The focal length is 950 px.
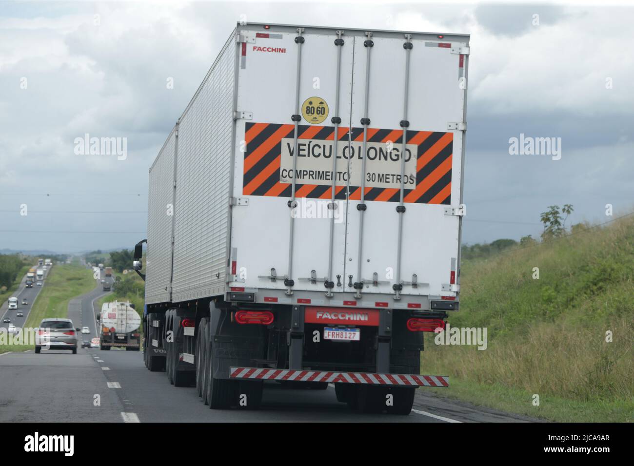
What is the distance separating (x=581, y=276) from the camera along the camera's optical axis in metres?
26.0

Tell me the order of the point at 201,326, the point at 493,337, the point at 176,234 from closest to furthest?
the point at 201,326
the point at 176,234
the point at 493,337

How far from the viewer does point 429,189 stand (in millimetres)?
12336

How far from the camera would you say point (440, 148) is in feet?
40.7

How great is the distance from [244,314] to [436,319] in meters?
2.54

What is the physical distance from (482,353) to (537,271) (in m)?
6.29

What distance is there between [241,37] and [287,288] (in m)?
3.30

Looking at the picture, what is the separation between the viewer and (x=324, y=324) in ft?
40.5

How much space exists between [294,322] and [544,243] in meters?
22.5

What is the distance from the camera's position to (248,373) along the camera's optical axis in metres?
12.3

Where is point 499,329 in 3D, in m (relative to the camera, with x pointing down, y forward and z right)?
(2.69, 26.33, 5.08)

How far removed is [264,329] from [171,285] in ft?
25.1

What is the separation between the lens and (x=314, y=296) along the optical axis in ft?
39.6

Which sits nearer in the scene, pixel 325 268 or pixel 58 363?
pixel 325 268

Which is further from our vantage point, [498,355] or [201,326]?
[498,355]

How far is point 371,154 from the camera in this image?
12227 mm

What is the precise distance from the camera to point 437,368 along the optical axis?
2316 centimetres

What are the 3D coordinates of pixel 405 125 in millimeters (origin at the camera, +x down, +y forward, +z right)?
(-1401, 12328, 1147)

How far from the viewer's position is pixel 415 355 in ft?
41.9

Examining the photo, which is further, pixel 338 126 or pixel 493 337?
pixel 493 337

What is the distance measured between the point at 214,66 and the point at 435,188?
4.27 meters

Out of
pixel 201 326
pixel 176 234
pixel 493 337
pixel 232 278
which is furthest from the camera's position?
pixel 493 337
